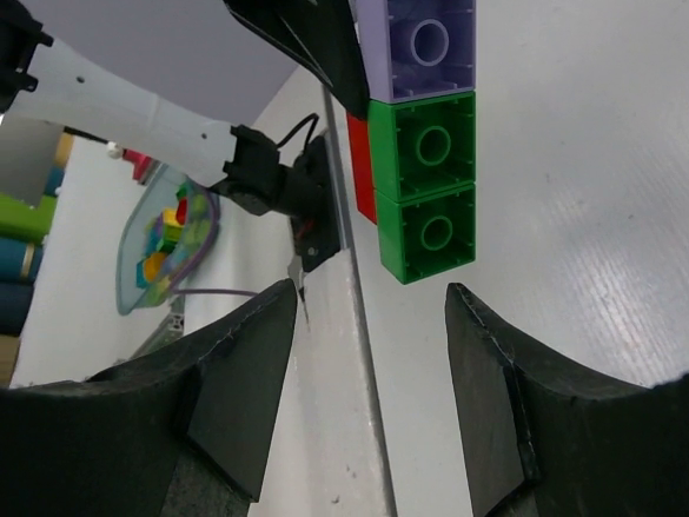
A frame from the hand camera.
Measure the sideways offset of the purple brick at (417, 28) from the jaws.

right 1.4 centimeters

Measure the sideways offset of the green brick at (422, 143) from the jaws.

right 1.7 centimeters

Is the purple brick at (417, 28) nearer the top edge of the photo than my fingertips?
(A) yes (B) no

A

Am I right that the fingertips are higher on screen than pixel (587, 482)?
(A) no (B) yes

B

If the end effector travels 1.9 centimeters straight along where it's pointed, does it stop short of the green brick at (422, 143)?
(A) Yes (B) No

A

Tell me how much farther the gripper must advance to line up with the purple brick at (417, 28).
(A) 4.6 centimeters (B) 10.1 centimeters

A

